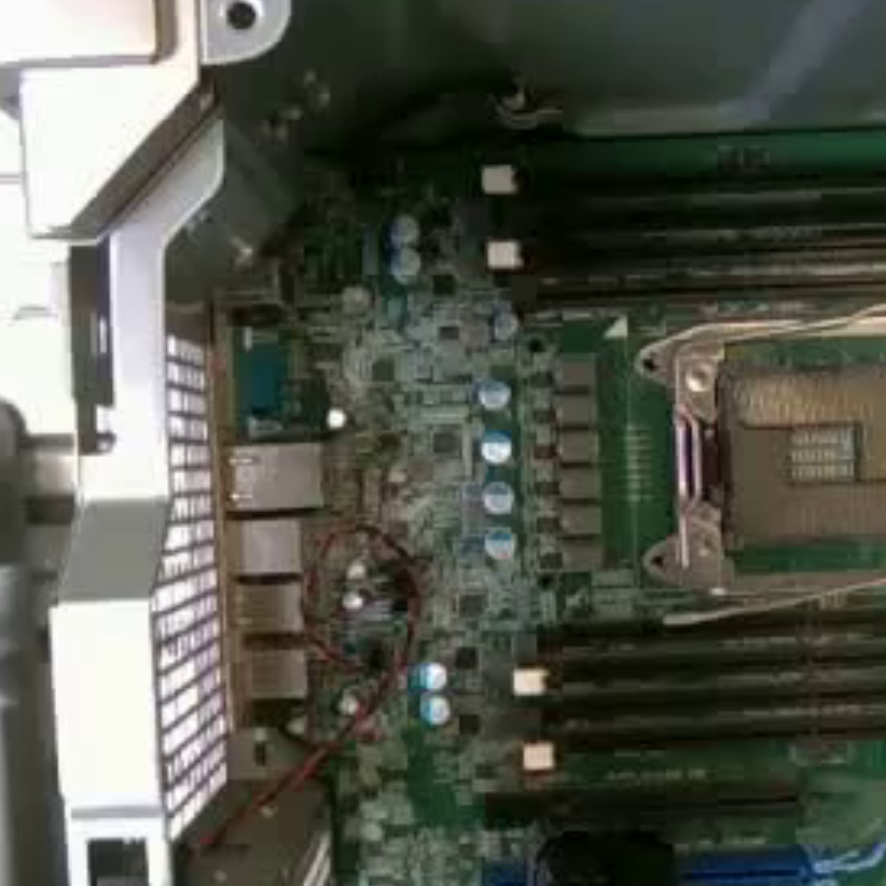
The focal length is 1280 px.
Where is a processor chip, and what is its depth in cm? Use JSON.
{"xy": [822, 447], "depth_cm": 35.7}
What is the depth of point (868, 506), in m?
0.36
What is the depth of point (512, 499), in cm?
35.7
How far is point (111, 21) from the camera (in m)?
0.21
